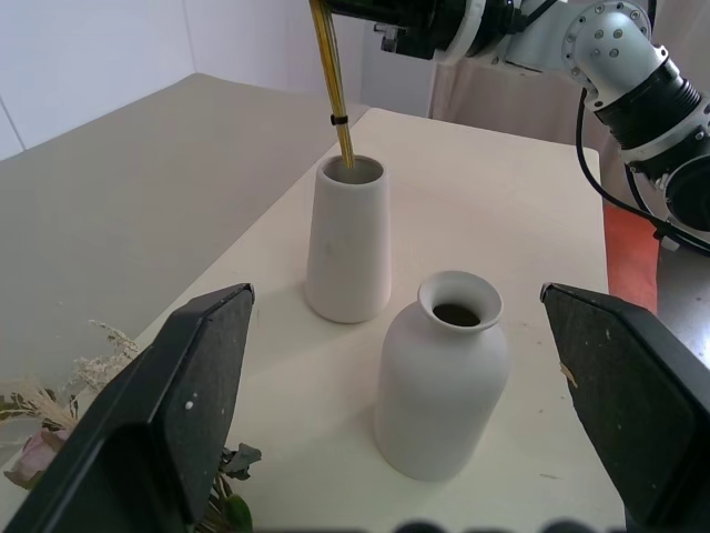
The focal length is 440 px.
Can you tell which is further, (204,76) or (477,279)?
(204,76)

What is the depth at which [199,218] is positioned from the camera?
0.522 metres

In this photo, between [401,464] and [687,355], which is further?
[401,464]

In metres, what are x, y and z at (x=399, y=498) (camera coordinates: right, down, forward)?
(0.031, 0.155, 0.292)

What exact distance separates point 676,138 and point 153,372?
36.4 centimetres

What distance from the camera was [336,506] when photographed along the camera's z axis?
28.7cm

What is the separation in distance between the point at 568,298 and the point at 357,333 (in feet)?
1.012

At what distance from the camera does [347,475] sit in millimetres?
301

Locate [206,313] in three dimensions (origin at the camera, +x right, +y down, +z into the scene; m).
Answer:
(-0.026, 0.008, 0.077)

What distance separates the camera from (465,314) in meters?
0.258

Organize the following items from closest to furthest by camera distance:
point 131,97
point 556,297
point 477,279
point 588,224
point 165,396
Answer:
point 165,396 → point 556,297 → point 477,279 → point 588,224 → point 131,97

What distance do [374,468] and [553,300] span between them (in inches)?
9.68

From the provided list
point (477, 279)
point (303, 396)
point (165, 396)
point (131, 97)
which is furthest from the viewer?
point (131, 97)

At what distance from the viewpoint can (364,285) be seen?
0.376 meters

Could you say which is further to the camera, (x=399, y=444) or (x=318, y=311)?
(x=318, y=311)

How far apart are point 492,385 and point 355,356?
0.151 meters

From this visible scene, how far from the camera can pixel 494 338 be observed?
246mm

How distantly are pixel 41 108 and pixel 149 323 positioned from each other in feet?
1.465

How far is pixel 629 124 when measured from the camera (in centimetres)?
31.0

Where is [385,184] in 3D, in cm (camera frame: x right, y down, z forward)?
(2.4, -6.4, 33.2)

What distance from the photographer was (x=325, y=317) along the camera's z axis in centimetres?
39.8

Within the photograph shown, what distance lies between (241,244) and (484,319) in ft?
1.037

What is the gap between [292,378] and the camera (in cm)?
35.6
